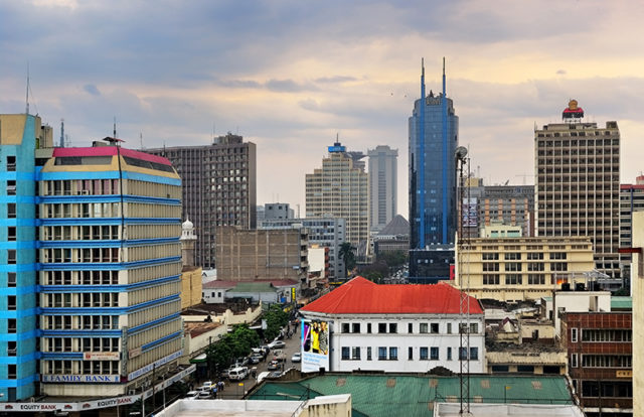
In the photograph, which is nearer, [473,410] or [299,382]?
[473,410]

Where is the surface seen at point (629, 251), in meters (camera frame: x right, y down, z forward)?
(17.96, 2.50, 47.72)

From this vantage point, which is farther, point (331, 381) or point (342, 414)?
point (331, 381)

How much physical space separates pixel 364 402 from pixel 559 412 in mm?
20252

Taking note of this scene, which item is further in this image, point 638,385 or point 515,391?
point 515,391

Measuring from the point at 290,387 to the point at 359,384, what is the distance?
20.2ft

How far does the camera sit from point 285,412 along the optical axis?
47.0 meters

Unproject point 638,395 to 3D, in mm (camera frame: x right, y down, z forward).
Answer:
(18809, 11094, 48531)

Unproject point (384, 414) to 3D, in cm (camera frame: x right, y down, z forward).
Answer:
(487, 1592, 6319)

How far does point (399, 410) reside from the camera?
64.0 m

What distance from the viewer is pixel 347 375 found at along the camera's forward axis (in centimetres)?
7125

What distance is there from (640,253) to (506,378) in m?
26.7

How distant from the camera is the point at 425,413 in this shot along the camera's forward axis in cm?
6331

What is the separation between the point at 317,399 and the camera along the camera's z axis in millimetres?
49781

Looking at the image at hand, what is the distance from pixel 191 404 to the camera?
4809 centimetres

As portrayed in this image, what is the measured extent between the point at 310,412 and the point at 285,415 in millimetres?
1845

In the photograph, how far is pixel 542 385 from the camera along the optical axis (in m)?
68.7

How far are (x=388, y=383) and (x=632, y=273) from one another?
1030 inches

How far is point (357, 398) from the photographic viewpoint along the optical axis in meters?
65.9

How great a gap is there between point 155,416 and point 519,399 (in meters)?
32.1

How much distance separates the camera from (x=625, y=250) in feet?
158
